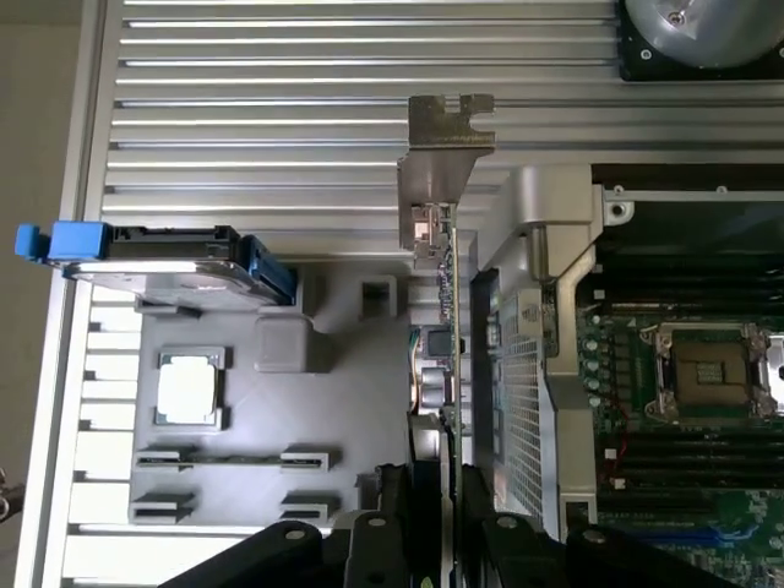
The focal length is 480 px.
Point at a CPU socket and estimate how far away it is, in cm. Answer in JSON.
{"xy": [712, 364], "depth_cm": 36.4}
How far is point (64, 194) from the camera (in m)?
0.421
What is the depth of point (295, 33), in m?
0.442
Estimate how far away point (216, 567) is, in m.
0.086
